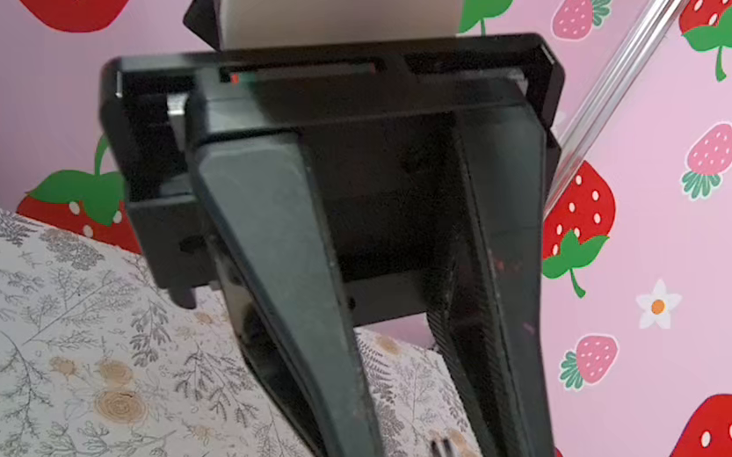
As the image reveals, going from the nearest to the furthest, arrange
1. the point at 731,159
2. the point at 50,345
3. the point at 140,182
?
the point at 140,182, the point at 50,345, the point at 731,159

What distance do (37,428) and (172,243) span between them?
0.40 meters

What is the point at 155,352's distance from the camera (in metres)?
0.61

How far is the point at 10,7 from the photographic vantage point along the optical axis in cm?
69.0

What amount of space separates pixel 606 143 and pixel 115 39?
64.4 cm

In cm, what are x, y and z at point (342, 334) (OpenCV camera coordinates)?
(-0.3, 1.8, 10.6)

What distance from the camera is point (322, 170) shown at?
0.431 ft

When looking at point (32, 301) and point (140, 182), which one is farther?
point (32, 301)

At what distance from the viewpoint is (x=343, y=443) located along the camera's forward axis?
9.9 cm

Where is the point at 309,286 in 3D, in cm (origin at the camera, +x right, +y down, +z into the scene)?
(-0.9, 1.0, 10.9)

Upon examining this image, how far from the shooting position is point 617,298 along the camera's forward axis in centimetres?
74.6

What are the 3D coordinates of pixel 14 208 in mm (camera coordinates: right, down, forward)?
(-385, -15, 769)

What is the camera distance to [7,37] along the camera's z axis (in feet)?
2.30

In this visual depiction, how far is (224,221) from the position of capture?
113 millimetres

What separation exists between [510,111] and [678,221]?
68.7cm

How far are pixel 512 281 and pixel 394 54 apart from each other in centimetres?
5.9

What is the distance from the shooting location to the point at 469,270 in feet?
0.43

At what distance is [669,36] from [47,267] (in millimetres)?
828

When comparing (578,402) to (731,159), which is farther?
(578,402)

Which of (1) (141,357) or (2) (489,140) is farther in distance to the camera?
(1) (141,357)

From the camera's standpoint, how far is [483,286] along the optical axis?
4.50 inches

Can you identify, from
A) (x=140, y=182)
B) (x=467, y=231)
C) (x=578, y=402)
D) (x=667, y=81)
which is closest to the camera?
(x=467, y=231)

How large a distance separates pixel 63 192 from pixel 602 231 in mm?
682
